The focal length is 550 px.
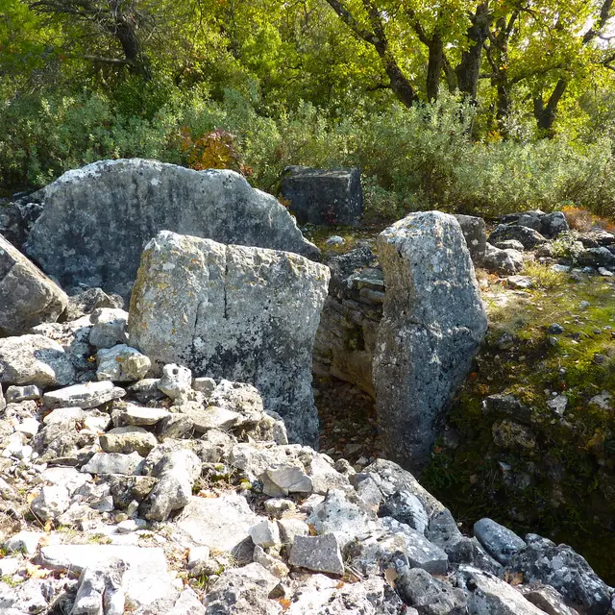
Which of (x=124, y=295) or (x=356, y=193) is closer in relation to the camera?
(x=124, y=295)

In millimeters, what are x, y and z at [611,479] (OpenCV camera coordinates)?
(2405, 1356, 4344)

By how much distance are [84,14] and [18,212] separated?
6.64 meters

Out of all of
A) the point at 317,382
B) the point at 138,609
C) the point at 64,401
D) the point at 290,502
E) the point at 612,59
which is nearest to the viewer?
the point at 138,609

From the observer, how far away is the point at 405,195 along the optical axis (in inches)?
352

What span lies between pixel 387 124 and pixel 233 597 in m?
8.94

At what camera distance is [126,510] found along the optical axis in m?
2.60

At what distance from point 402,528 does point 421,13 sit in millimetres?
10537

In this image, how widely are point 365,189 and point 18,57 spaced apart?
23.7 ft

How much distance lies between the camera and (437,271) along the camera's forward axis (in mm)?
5035

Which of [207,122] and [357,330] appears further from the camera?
[207,122]

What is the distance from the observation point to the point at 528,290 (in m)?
6.23

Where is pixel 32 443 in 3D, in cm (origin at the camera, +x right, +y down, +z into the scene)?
(-153, 76, 305)

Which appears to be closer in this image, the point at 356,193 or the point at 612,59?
the point at 356,193

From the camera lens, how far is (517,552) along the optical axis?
131 inches

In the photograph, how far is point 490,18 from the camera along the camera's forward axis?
40.2 ft

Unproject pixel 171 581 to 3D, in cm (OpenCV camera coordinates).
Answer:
(-53, 106, 213)

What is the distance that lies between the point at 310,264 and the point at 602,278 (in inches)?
152

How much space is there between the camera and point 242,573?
2.16m

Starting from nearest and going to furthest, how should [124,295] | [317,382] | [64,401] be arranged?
[64,401]
[124,295]
[317,382]

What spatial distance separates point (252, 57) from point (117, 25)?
3.93 meters

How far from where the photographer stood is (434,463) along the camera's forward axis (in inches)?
201

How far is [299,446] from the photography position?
12.1ft
